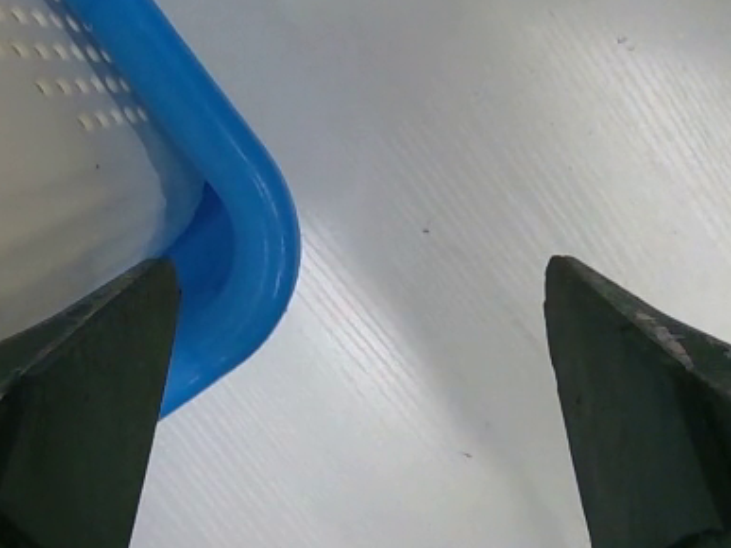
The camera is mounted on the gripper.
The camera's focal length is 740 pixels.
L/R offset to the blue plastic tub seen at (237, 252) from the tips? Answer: Left 35 mm.
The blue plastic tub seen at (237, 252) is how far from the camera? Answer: 210 mm.
